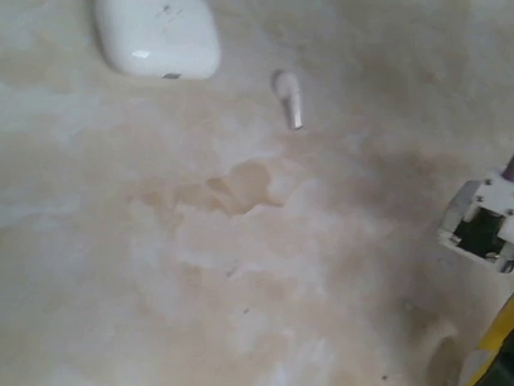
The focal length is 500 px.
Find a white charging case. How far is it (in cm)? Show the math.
Location: (157, 31)
Opposite edges: (97, 26), (216, 33)
Size in pixels = √((216 - 97)² + (33 - 26)²) = 119 px
Physical size ≈ 5.6 cm
Distance = focal length · physical size / size in pixels = 500 · 5.6 / 119 = 23.5 cm
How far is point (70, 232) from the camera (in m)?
0.200
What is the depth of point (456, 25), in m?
0.433
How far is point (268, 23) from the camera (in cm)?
29.7
